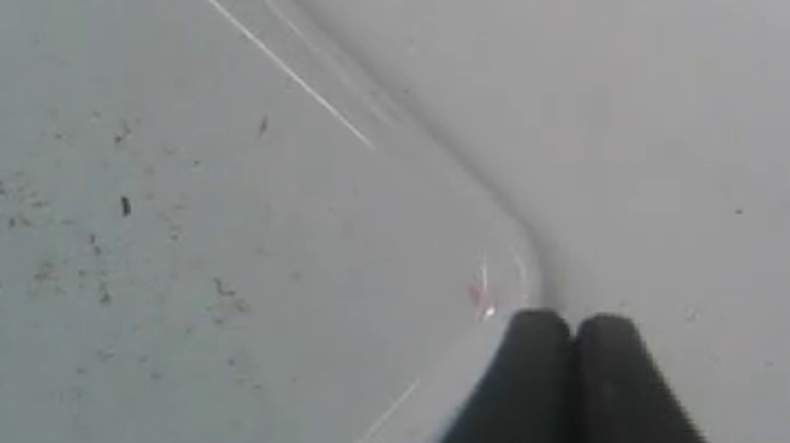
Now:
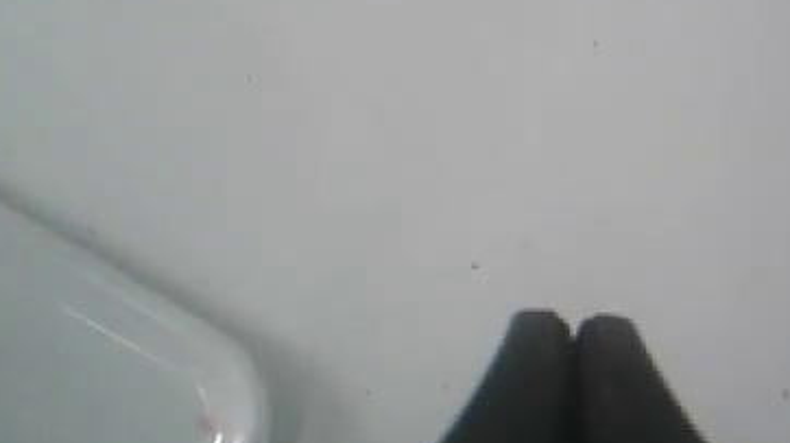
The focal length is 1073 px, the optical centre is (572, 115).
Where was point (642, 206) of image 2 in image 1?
out of view
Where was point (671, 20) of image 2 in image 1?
out of view
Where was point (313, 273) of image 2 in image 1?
[596, 180]
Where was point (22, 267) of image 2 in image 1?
[345, 111]
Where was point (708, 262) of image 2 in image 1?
out of view
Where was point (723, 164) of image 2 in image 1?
out of view
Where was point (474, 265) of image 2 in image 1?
[745, 208]
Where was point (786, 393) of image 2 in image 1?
out of view
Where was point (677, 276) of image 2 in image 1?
out of view
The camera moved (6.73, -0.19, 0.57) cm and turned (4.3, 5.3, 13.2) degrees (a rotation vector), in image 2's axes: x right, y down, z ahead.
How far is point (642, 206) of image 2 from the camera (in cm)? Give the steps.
In image 1: out of view, so can't triangulate
Depth ≈ 38.5 cm
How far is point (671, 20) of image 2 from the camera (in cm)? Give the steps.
In image 1: out of view, so can't triangulate
Depth ≈ 41.3 cm
